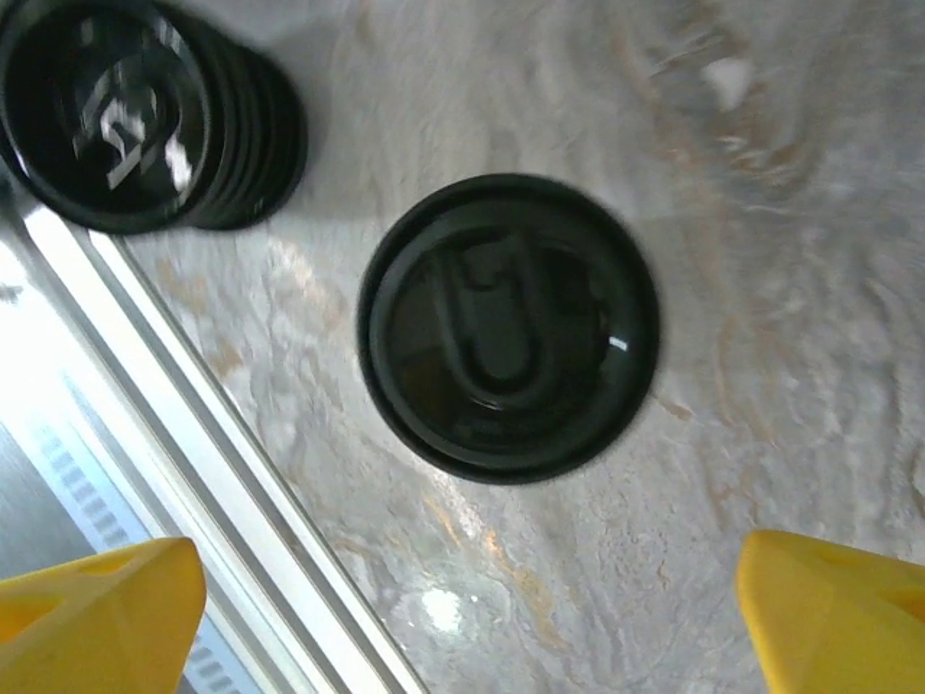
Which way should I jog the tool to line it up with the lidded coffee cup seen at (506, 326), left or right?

right

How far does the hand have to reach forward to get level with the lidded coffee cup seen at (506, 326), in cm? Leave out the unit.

6.6

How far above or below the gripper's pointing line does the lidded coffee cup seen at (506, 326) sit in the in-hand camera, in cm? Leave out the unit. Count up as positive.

+1.4

